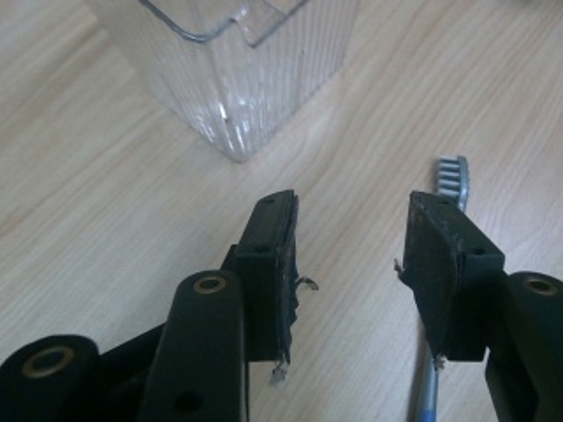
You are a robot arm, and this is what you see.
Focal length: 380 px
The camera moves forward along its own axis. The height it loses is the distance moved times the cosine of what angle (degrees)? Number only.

17

